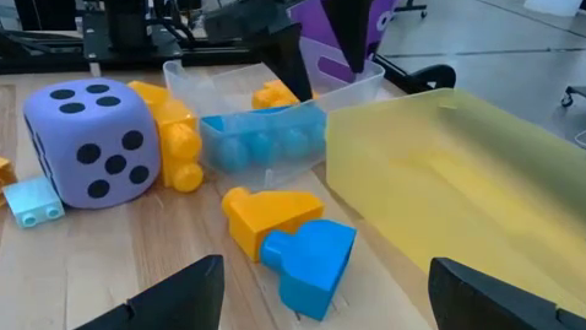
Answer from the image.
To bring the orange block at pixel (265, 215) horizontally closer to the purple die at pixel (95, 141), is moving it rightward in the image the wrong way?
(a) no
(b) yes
(b) yes
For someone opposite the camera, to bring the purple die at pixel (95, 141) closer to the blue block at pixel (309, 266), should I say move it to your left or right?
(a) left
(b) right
(a) left
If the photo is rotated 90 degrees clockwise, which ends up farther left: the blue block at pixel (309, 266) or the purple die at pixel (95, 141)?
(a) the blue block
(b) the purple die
(a) the blue block
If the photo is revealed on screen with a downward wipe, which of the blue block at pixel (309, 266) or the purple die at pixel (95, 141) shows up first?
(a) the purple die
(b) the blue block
(a) the purple die
